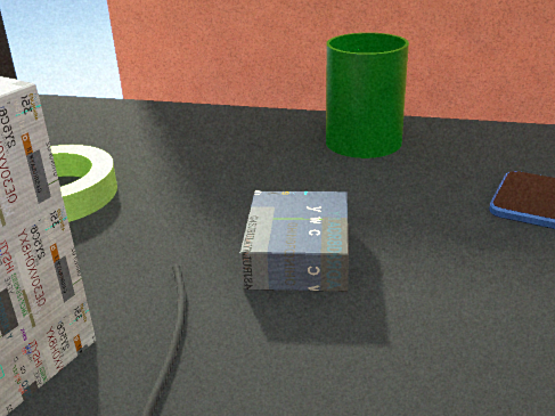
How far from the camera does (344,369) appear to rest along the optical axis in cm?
35.7

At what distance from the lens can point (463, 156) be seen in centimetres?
59.7

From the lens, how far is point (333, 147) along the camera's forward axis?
615 millimetres

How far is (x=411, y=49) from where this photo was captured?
95.8 centimetres

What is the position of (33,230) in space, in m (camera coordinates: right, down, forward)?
(-0.126, 0.012, 0.323)

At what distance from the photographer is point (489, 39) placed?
3.025 ft

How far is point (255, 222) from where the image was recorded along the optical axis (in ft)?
1.45

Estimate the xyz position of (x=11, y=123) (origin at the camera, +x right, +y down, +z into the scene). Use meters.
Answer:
(-0.126, -0.040, 0.298)

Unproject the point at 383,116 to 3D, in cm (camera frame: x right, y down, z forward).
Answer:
(9.8, -8.4, 58.3)

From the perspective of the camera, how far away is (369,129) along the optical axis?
0.59 meters

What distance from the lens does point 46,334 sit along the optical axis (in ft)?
1.14

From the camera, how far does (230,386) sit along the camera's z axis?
34.8cm
